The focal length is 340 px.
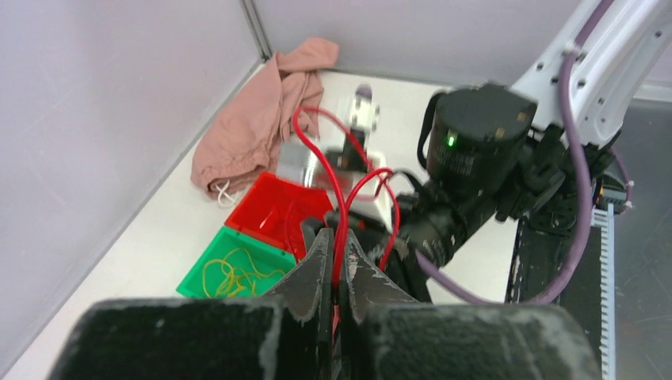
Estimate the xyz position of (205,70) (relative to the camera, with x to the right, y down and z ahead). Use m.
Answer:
(-0.329, -0.291, 0.823)

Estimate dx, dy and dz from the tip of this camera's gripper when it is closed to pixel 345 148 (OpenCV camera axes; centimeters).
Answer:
(0.4, -4.2, 4.2)

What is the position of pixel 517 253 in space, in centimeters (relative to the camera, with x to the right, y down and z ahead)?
(27.5, 9.8, 53.0)

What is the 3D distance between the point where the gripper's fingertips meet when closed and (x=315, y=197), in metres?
0.430

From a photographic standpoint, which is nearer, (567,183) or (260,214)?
(567,183)

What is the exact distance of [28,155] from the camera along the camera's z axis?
537 mm

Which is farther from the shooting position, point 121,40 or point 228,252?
point 121,40

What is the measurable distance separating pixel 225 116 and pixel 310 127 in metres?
0.207

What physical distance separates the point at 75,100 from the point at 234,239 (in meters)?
0.370

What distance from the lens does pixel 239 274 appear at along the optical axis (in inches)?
22.22

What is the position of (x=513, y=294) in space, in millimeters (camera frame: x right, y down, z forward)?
(250, 152, 496)

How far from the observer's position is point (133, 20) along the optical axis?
0.640 meters

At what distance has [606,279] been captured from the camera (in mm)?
485

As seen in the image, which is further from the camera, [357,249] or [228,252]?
[228,252]

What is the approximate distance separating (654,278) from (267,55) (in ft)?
3.232

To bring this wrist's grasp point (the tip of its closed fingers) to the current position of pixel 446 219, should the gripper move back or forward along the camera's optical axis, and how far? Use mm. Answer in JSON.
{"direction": "forward", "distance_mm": 97}

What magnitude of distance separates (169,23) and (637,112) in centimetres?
94.8

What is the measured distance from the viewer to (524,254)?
0.527 metres

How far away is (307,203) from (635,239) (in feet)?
1.692

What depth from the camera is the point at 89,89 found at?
0.597 metres

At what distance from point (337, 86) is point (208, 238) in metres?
0.462

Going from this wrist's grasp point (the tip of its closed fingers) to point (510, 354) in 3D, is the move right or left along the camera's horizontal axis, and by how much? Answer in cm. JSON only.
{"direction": "right", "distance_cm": 1.7}

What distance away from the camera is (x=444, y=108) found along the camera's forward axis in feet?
0.696

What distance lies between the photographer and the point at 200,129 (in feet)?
2.751

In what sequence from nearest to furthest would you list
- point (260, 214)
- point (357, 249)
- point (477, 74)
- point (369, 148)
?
1. point (357, 249)
2. point (260, 214)
3. point (369, 148)
4. point (477, 74)

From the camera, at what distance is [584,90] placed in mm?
265

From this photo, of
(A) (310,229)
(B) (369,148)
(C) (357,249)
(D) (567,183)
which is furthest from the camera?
(B) (369,148)
